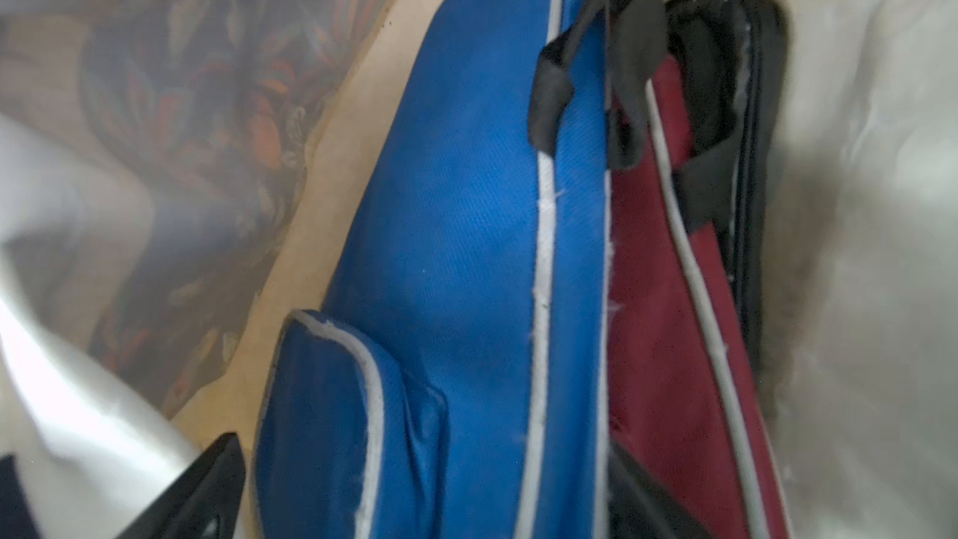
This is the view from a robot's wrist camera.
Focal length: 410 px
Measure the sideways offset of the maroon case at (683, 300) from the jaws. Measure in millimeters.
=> 73 millimeters right
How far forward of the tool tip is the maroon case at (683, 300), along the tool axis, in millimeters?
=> about 33 millimeters
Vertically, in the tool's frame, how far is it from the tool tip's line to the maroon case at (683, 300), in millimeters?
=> 17 millimeters up
